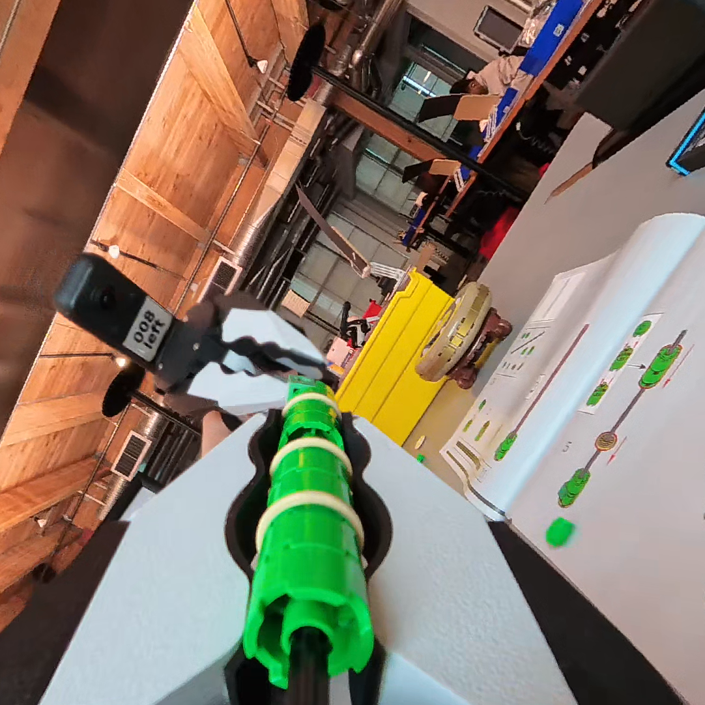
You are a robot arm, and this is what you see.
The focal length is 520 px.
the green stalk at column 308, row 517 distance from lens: 7.7 cm
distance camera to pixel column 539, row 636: 6.8 cm
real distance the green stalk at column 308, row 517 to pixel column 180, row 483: 3.5 cm
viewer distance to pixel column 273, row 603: 6.6 cm
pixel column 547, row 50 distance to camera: 289.0 cm
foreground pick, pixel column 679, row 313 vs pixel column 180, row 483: pixel column 180, row 483
